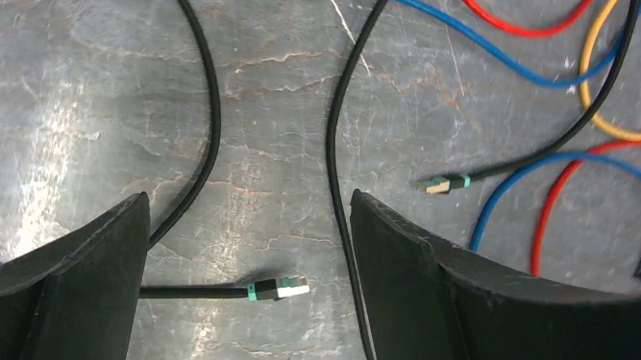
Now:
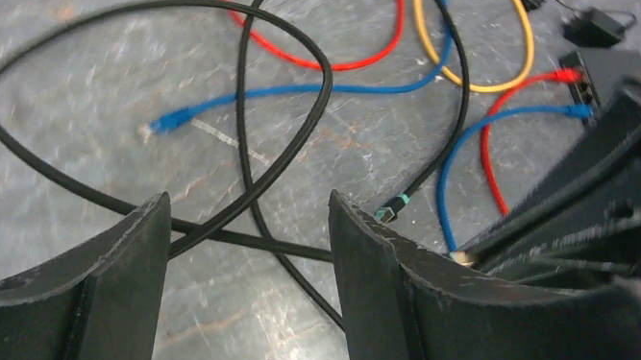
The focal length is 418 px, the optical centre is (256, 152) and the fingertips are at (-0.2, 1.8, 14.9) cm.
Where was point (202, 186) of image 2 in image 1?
[300, 60]
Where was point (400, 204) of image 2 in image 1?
[459, 183]
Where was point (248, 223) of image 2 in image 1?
[320, 121]
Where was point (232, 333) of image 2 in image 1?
[253, 205]
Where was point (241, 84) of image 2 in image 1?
out of view
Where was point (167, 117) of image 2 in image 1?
out of view
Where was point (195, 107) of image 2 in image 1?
out of view
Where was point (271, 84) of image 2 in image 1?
out of view
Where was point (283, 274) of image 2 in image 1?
[323, 181]
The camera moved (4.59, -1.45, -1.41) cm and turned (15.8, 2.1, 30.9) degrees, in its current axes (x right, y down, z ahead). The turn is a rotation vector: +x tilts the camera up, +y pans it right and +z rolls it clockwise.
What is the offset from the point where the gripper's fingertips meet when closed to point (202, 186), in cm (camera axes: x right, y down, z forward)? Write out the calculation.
In image 1: (300, 60)
Lens distortion: small
Corrected for the turn = (300, 60) rotated by (-15.8, -2.1, -30.9) degrees = (262, 166)
Parallax in x = 262 − 202 = 60 px
Pixels from centre = 262 − 256 = 6 px
Depth = (focal length × move right − pixels from centre × move ahead) ÷ parallax = (418 × 4.59 − 6 × (-1.41)) ÷ 60 = (1918.62 − (-8.46)) ÷ 60 = 1927.08 ÷ 60 = 32.1 cm
Right of the camera = (x − centre x) × depth ÷ focal length = (202 − 256) × 32.1 ÷ 418 = -4.1 cm
Down from the camera = (y − centre y) × depth ÷ focal length = (186 − 152) × 32.1 ÷ 418 = 2.6 cm
From the fingertips = (right, down, depth) − fingertips = (-4.1, 2.6, 32.1) − (-0.2, 1.8, 14.9) = (-3.9, 0.8, 17.2) cm
Between the fingers? no
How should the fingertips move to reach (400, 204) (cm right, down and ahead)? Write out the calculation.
In image 1: (459, 183)
Lens distortion: small
Corrected for the turn = (459, 183) rotated by (-15.8, -2.1, -30.9) degrees = (463, 188)
Parallax in x = 463 − 400 = 63 px
Pixels from centre = 463 − 256 = 207 px
Depth = (focal length × move right − pixels from centre × move ahead) ÷ parallax = (418 × 4.59 − 207 × (-1.41)) ÷ 63 = (1918.62 − (-291.87)) ÷ 63 = 2210.49 ÷ 63 = 35.1 cm
Right of the camera = (x − centre x) × depth ÷ focal length = (400 − 256) × 35.1 ÷ 418 = 12.1 cm
Down from the camera = (y − centre y) × depth ÷ focal length = (204 − 152) × 35.1 ÷ 418 = 4.4 cm
From the fingertips = (right, down, depth) − fingertips = (12.1, 4.4, 35.1) − (-0.2, 1.8, 14.9) = (12.3, 2.6, 20.2) cm
Between the fingers? no
